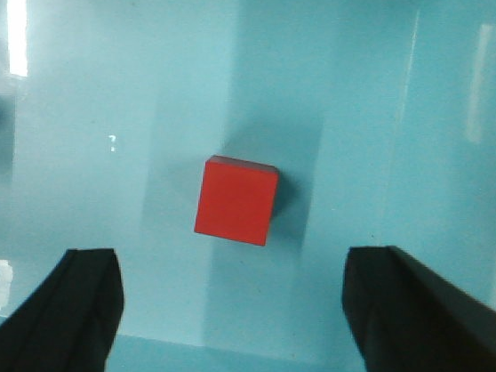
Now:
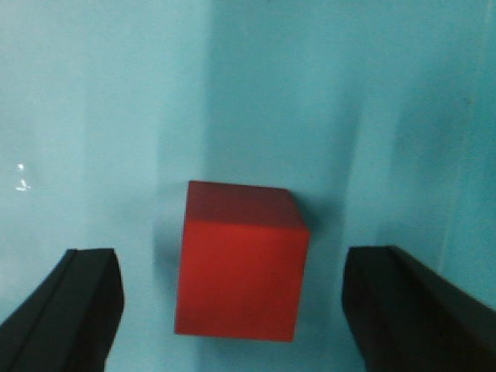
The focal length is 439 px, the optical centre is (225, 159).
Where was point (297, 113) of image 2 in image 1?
[283, 119]
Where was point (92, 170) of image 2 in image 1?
[154, 143]
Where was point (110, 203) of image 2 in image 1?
[163, 165]
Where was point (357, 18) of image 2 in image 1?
[322, 64]
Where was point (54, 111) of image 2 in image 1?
[138, 106]
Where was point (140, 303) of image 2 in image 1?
[173, 235]
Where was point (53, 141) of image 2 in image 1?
[135, 123]
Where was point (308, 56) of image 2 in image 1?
[291, 84]
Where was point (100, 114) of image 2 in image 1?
[164, 109]
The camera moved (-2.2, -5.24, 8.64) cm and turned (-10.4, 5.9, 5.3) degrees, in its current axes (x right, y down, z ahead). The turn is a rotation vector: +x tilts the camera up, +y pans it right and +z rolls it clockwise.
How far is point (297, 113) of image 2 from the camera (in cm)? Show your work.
Same point in image 1: (283, 119)
Lens distortion: small
Without the rotation = (283, 119) rotated by (10.4, -5.9, -5.3) degrees = (231, 34)
Shift in y = 34 - 113 = -79 px
Pixels from centre = 34 - 159 = -125 px
Depth = (focal length * move down - pixels from centre * move ahead) / shift = (439 * (-5.24) - (-125) * 8.64) / (-79) = (-2300.36 - (-1080)) / (-79) = -1220.36 / (-79) = 15.4 cm
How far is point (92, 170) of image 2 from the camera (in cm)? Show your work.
Same point in image 1: (154, 143)
Lens distortion: small
Without the rotation = (154, 143) rotated by (10.4, -5.9, -5.3) degrees = (99, 70)
Shift in y = 70 - 170 = -100 px
Pixels from centre = 70 - 159 = -89 px
Depth = (focal length * move down - pixels from centre * move ahead) / shift = (439 * (-5.24) - (-89) * 8.64) / (-100) = (-2300.36 - (-768.96)) / (-100) = -1531.4 / (-100) = 15.3 cm
